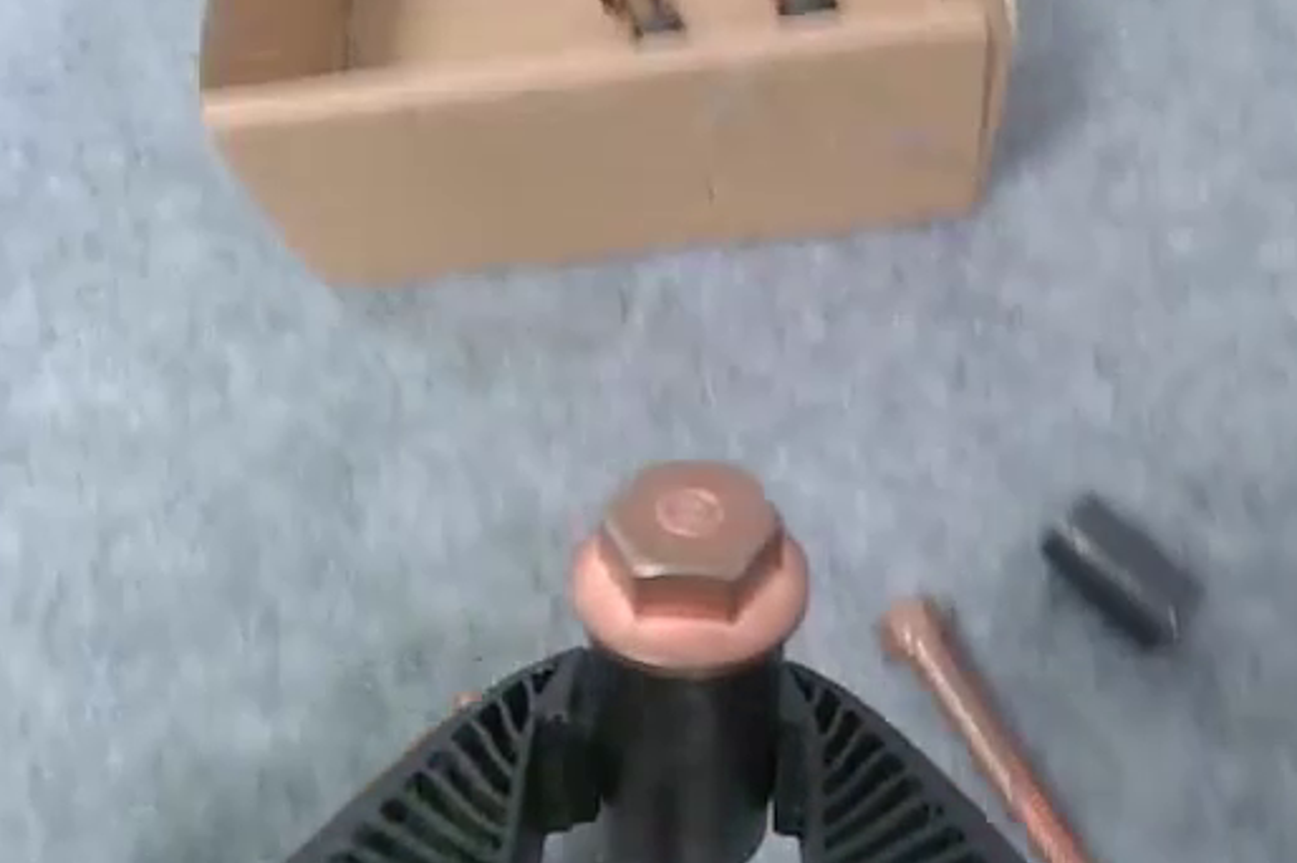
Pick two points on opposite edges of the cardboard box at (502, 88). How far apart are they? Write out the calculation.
Actual size ≈ 19.5 cm
Edges: (200, 88), (1005, 88)
Size in pixels = 1005 - 200 = 805 px
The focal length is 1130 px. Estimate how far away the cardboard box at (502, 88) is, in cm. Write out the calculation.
Distance = focal length * actual size / size in pixels = 1130 * 19.5 / 805 = 27.4 cm
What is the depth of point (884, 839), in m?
0.10
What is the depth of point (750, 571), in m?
0.11
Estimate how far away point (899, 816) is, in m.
0.10
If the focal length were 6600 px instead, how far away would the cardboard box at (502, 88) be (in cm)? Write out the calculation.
Distance = focal length * actual size / size in pixels = 6600 * 19.5 / 805 = 159.9 cm
